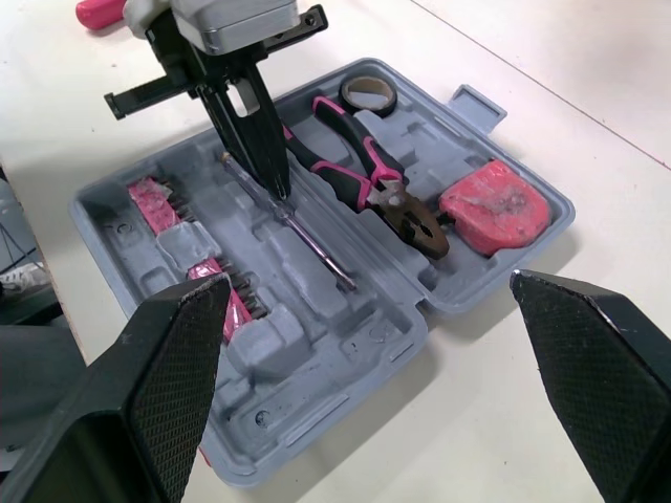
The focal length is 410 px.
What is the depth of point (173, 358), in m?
0.069
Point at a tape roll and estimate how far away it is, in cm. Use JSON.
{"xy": [370, 96], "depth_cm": 31.6}
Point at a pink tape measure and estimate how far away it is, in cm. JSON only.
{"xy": [494, 204], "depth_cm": 24.7}
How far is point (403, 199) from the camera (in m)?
0.253
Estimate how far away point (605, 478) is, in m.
0.070
